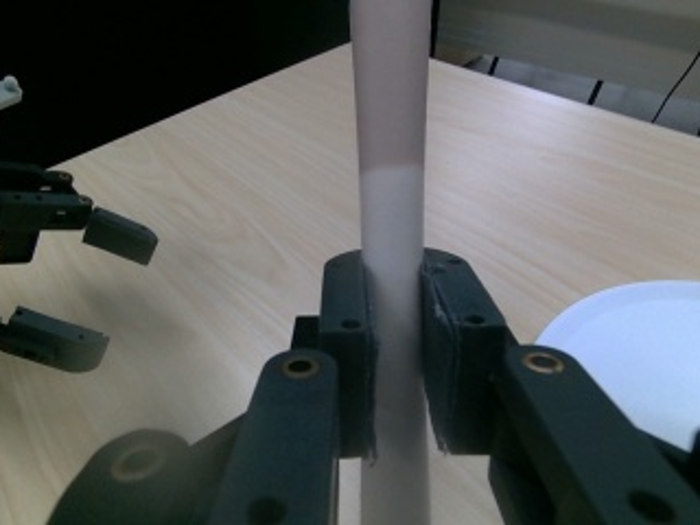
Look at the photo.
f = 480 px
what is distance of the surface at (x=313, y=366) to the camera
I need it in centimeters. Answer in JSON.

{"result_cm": 6.9}

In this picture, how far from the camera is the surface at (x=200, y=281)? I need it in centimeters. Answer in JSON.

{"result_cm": 33.3}

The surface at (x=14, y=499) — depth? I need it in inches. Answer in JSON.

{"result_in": 9.0}

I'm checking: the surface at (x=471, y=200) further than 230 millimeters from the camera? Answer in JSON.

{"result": true}

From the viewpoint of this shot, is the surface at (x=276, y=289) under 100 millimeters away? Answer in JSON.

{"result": false}

